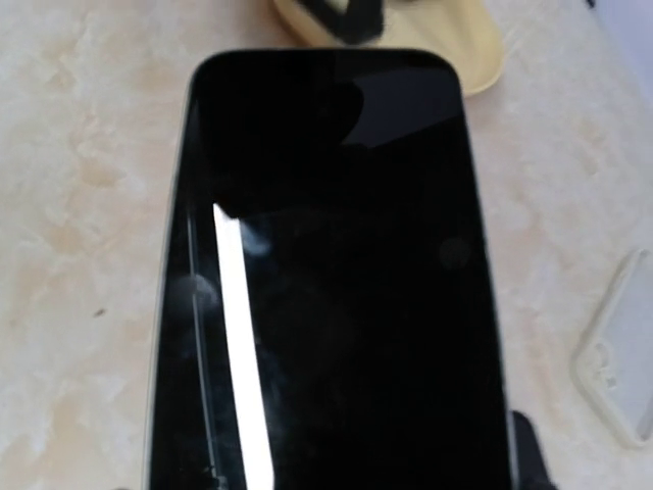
> For this image, determine the depth of the phone @ (327, 276). [meters]
0.108
> For this image, determine the depth of point (35, 179). [meters]
0.216
> For this image, determine the depth of point (348, 368). [meters]
0.102
> For this image, determine the depth of point (580, 468). [meters]
0.261
> For this image, determine the depth of point (311, 322). [meters]
0.105
> For this image, determine the depth of point (337, 382). [meters]
0.101
